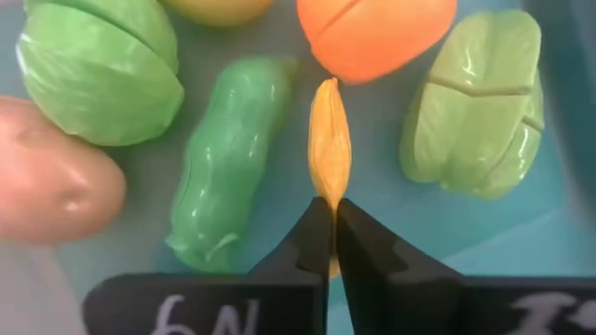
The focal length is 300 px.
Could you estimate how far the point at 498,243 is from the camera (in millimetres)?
149

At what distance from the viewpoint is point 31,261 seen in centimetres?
12.2

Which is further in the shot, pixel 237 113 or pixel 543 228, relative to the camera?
pixel 543 228

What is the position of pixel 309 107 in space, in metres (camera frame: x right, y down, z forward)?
(0.006, -0.026, 0.135)

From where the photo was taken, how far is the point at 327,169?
0.328 ft

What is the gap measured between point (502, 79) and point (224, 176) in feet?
0.33

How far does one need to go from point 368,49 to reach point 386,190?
0.07m

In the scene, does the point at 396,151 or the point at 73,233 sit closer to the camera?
the point at 73,233

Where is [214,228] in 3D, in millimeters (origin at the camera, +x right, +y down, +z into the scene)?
(-28, 22, 104)

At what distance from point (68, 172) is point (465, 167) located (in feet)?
0.44

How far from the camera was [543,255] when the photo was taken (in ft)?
0.50

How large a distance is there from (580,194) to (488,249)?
5.5 cm

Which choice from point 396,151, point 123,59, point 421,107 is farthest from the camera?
point 396,151

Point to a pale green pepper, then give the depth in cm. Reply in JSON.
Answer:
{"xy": [479, 102], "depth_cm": 10.5}

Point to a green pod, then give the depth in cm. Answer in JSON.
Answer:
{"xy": [227, 158], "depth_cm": 10.1}

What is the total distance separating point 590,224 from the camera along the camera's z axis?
0.15 meters

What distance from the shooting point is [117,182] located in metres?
0.10

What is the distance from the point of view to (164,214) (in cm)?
12.7

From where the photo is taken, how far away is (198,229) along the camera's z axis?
103 mm
